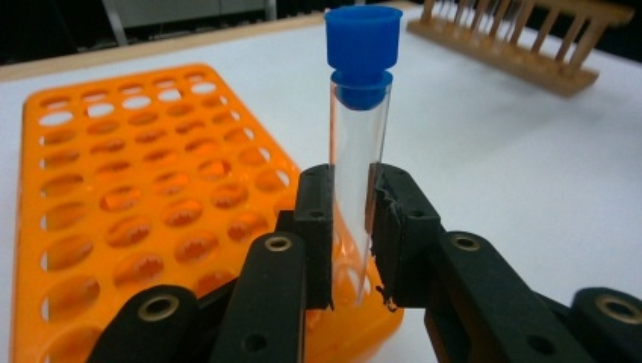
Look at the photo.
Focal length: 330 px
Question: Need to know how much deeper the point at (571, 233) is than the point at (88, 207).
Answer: 2.7in.

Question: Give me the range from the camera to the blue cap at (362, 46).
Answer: It's about 2.4in away.

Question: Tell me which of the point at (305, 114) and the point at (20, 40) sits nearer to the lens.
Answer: The point at (305, 114), I think.

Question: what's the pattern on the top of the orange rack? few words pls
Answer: a grid of round holes

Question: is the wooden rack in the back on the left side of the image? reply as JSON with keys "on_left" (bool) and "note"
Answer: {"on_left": false, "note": "The wooden rack is at the upper right of the image."}

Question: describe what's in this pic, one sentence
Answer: A black two-finger gripper holds a clear tube with a blue cap next to an orange rack full of holes on a white surface, with a wooden rack in the background.

